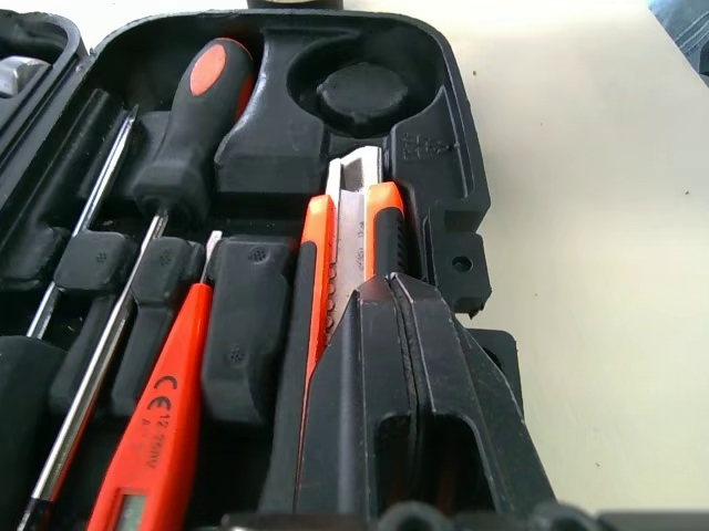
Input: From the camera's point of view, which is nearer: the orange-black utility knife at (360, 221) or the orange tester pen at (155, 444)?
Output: orange tester pen
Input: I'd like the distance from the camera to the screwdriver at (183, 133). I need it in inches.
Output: 5.7
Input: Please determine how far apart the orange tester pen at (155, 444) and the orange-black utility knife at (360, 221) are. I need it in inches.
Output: 3.0
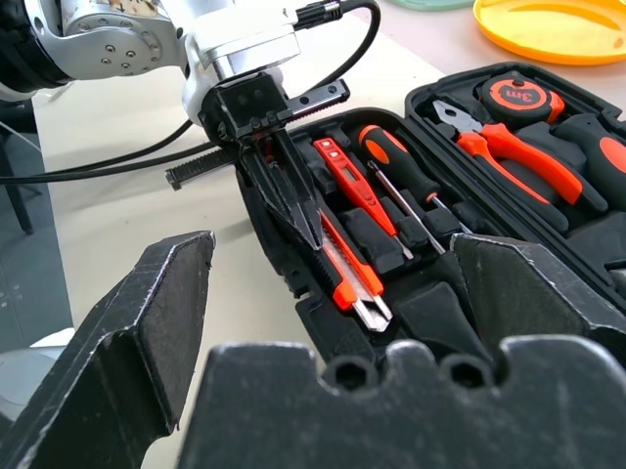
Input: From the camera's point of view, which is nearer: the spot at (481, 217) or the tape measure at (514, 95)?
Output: spot at (481, 217)
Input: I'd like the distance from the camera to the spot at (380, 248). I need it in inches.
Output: 9.2
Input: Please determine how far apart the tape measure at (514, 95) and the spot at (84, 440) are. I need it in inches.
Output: 14.3
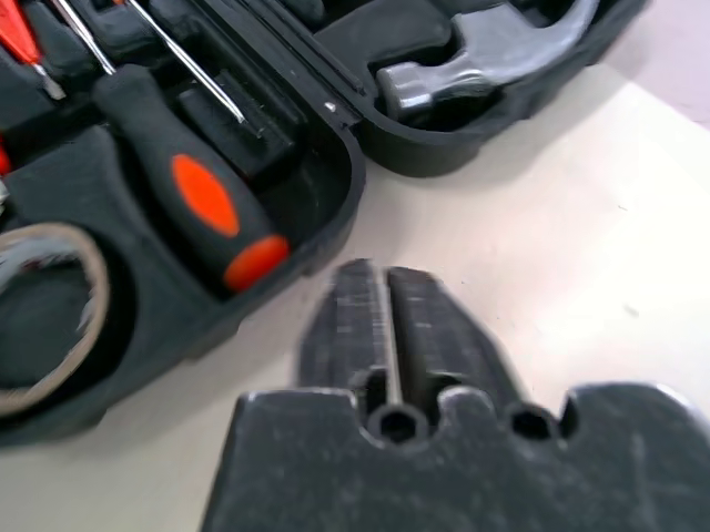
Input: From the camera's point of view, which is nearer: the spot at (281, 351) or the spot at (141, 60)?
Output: spot at (281, 351)
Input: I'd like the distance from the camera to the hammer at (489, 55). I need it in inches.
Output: 6.3
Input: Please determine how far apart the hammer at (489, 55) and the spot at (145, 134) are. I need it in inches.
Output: 4.9
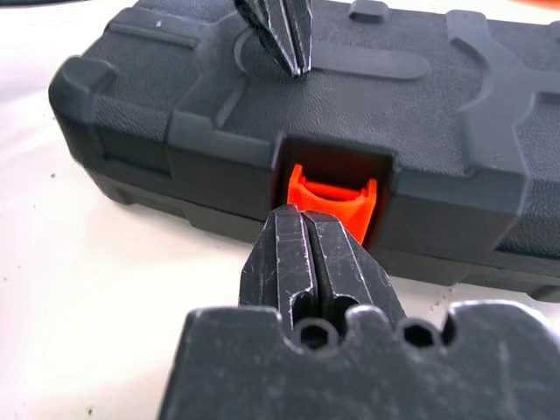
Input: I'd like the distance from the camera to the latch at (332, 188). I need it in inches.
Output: 4.7
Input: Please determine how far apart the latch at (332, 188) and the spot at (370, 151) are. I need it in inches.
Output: 0.7
